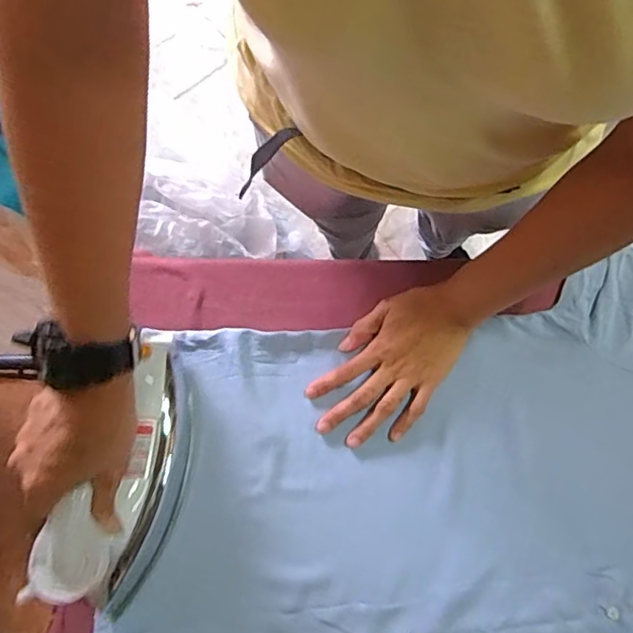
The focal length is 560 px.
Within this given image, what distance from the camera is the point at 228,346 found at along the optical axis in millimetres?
564

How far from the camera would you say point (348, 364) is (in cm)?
54.7

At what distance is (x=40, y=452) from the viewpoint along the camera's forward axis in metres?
0.42

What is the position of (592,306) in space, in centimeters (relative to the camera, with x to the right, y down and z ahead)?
(28.4, -1.1, 54.7)

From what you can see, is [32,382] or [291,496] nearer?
[291,496]

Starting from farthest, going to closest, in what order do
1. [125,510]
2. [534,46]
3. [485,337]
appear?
1. [485,337]
2. [125,510]
3. [534,46]

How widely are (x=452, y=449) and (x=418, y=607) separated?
0.14m

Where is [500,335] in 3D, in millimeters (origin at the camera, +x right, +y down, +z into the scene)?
(188, 18, 549)

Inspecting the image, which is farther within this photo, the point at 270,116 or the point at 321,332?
the point at 321,332

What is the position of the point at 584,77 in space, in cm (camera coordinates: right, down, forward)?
(12.2, -10.8, 23.8)

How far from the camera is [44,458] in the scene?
41.8 cm

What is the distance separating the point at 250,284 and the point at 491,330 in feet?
0.82

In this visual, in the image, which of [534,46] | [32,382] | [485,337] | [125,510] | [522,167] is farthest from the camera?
[32,382]

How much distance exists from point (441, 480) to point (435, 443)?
0.04 metres

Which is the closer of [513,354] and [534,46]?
[534,46]

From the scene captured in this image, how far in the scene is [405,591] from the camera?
0.51 m

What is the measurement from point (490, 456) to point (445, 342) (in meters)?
0.12

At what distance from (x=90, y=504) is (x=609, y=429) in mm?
463

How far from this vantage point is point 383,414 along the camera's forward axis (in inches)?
21.13

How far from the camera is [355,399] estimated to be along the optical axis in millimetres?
538

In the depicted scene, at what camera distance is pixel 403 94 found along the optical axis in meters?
0.30

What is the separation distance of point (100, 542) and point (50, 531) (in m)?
0.04

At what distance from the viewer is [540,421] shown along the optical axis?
0.53m
